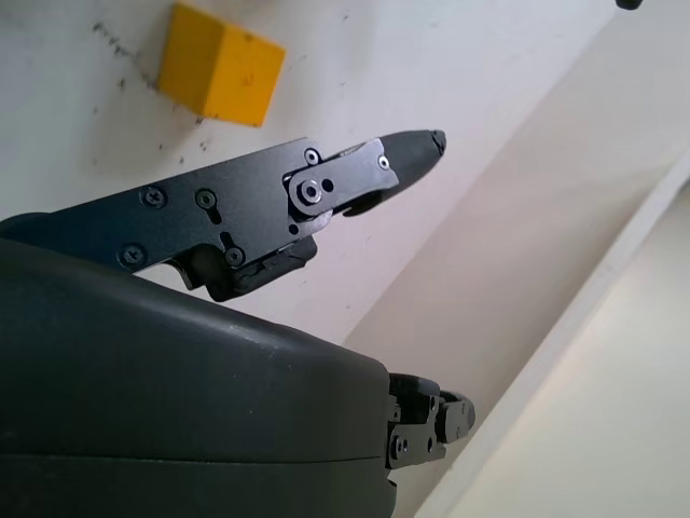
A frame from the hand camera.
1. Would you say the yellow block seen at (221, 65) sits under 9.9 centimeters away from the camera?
No
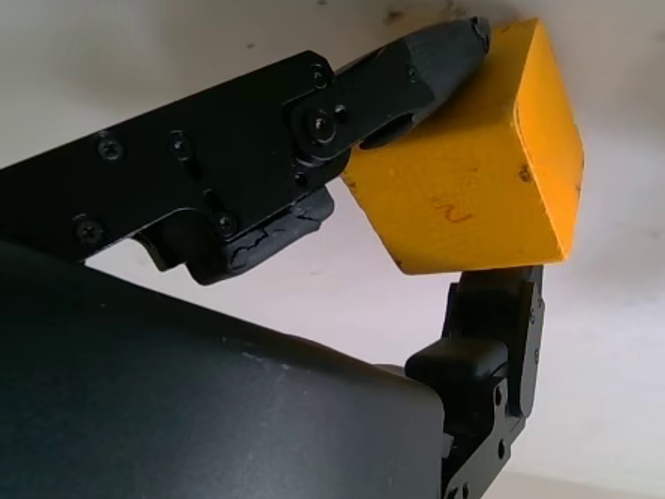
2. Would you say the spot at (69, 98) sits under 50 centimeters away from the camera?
Yes
